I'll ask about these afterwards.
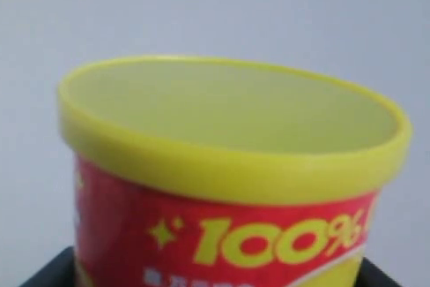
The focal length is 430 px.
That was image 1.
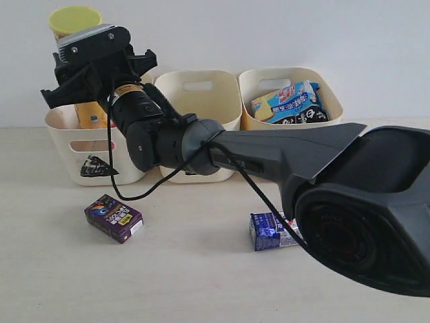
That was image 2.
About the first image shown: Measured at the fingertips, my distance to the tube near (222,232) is 54 millimetres.
